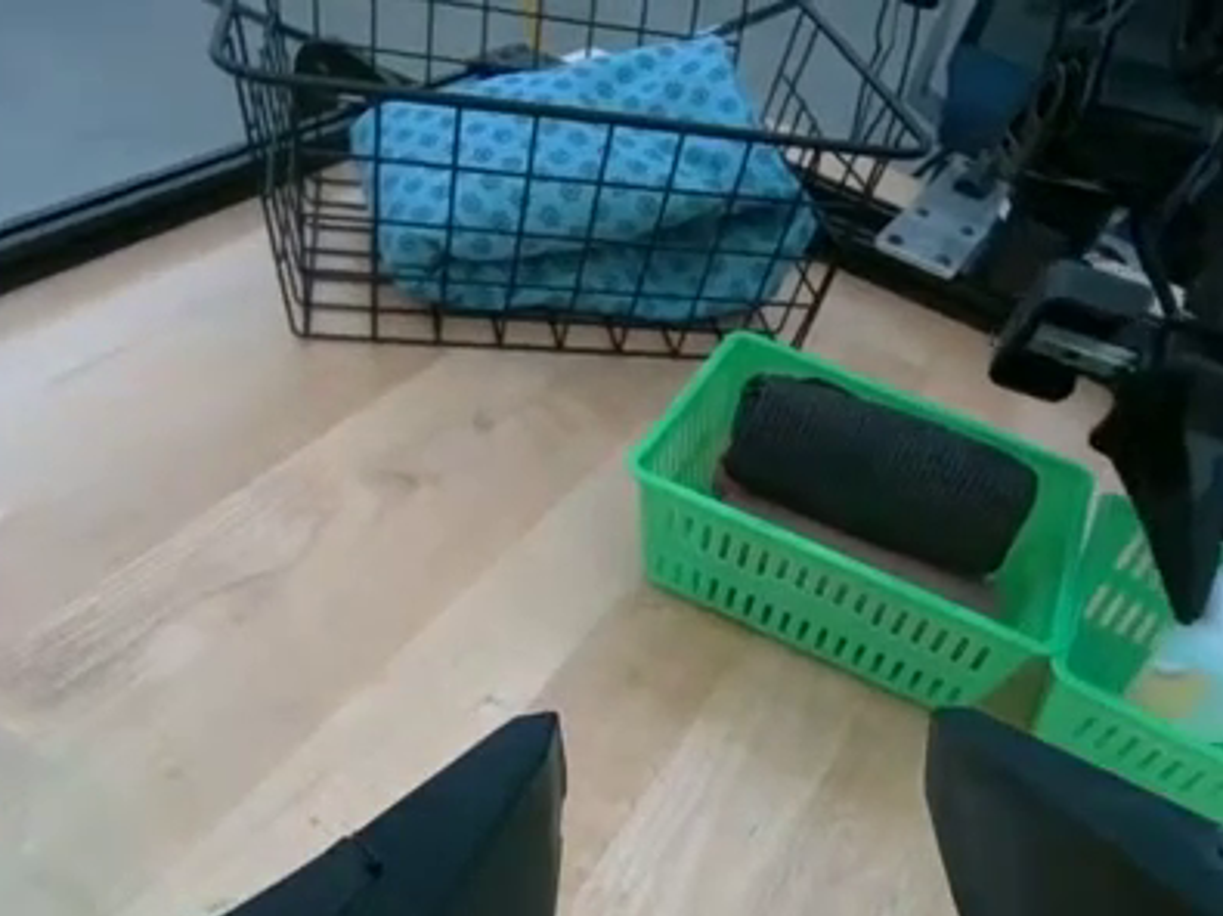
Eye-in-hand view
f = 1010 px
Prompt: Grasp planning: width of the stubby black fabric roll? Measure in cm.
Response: Approx. 4.7 centimetres

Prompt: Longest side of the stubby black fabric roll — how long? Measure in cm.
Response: Approx. 10.7 centimetres

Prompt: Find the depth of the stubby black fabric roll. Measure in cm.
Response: Approx. 35.5 centimetres

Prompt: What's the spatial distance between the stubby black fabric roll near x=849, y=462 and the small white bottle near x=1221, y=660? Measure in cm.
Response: Approx. 13.3 centimetres

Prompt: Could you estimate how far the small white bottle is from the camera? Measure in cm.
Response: Approx. 30.3 centimetres

